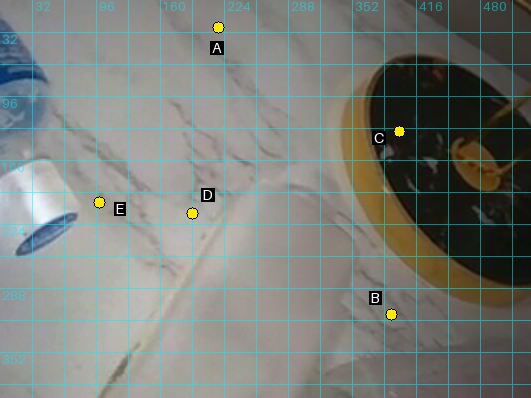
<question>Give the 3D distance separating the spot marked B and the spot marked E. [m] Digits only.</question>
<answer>0.15</answer>
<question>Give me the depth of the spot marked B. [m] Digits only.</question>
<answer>0.38</answer>
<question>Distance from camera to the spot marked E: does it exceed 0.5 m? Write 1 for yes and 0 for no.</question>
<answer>0</answer>
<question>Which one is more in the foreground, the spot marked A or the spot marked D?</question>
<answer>spot marked D</answer>
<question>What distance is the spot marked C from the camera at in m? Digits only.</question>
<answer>0.42</answer>
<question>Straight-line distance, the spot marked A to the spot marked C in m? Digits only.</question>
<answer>0.11</answer>
